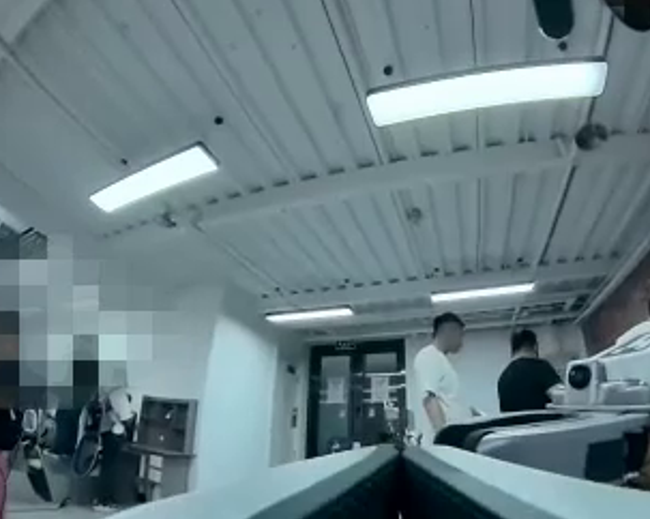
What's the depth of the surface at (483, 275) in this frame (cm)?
379.6
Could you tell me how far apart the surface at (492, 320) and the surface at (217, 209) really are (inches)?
146.6
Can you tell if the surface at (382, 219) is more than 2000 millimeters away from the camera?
yes
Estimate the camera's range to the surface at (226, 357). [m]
4.112
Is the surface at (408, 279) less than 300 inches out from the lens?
yes
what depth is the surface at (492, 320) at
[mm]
4074
